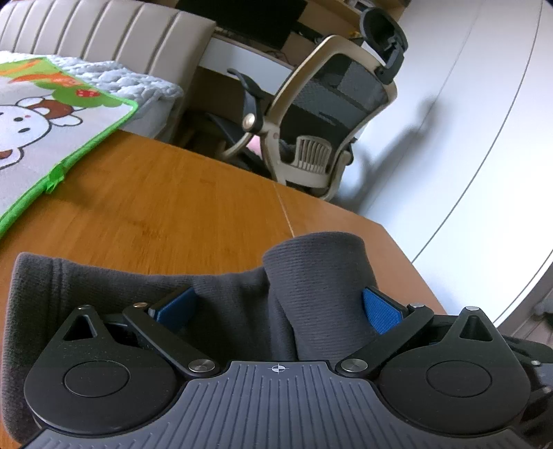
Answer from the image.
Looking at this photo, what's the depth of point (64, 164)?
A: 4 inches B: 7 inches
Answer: B
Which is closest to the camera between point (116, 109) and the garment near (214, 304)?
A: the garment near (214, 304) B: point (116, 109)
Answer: A
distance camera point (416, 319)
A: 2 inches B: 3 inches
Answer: B
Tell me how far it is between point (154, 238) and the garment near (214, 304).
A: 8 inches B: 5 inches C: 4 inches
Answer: C
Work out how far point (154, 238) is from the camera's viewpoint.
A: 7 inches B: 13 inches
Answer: A
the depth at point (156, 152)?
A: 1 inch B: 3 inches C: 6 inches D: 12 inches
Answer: D
